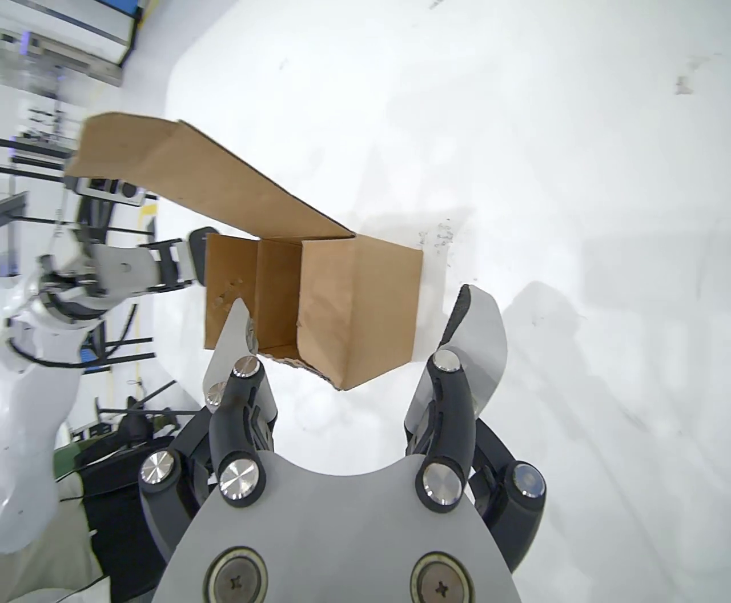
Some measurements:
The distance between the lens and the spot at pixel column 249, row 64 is 0.34 m.
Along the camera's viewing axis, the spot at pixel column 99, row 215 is 0.27 m out.
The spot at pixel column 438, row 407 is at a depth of 0.07 m.
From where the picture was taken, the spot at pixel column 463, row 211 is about 0.17 m away.
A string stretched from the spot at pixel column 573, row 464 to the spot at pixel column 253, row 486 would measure 0.17 m.
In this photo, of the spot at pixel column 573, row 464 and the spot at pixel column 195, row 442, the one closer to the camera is the spot at pixel column 195, row 442.
